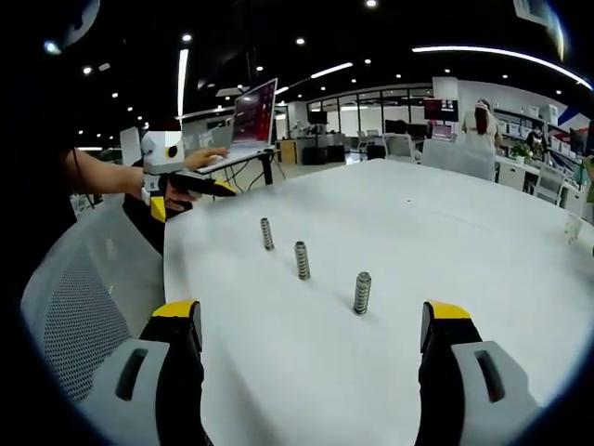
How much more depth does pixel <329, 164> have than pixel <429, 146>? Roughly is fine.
about 4.29 metres
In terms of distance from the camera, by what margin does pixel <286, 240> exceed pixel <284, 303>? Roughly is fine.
about 0.14 metres
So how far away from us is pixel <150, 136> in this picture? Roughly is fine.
about 0.24 metres
